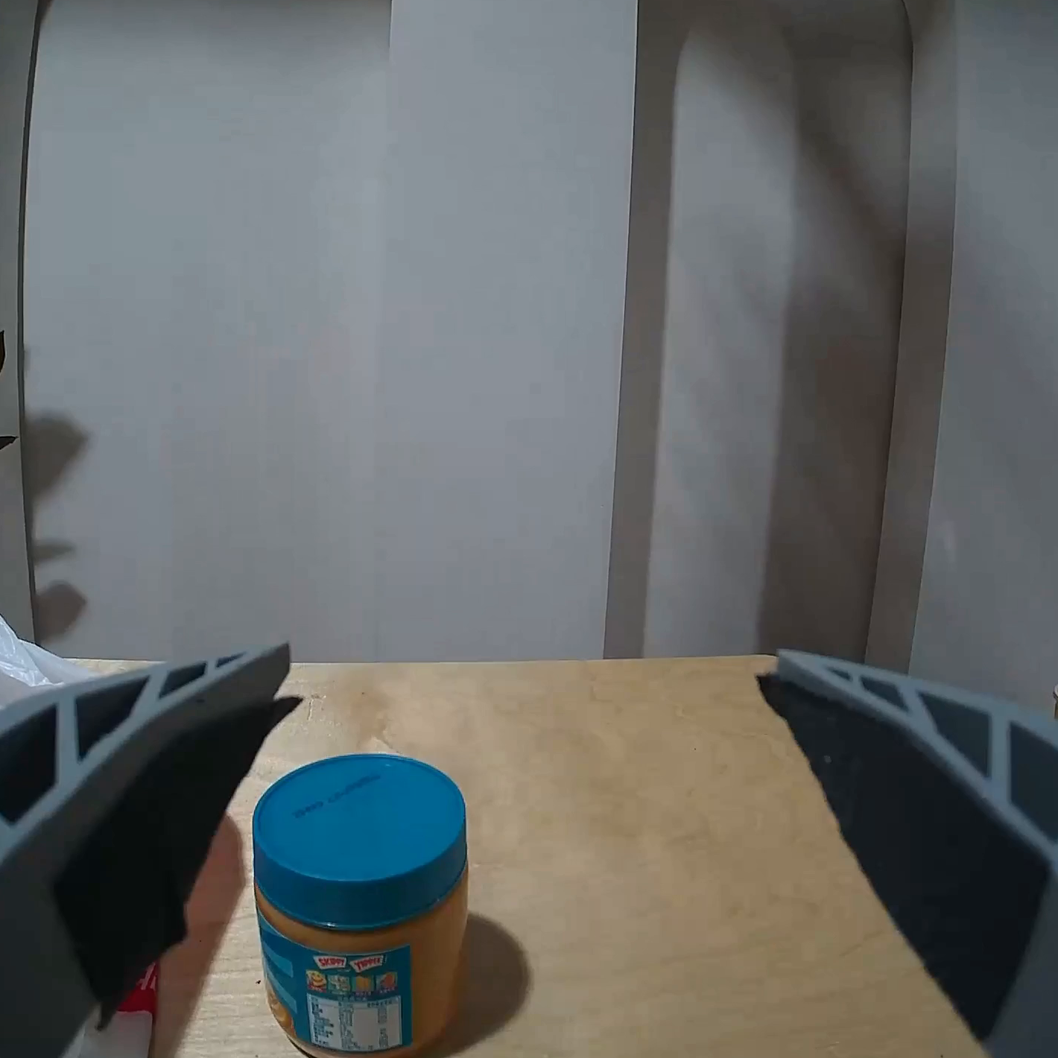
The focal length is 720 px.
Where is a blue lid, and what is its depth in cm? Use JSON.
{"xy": [358, 841], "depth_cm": 22.8}
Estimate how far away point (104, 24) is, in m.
1.428
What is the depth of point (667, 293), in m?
1.715
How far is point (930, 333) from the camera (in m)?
1.694
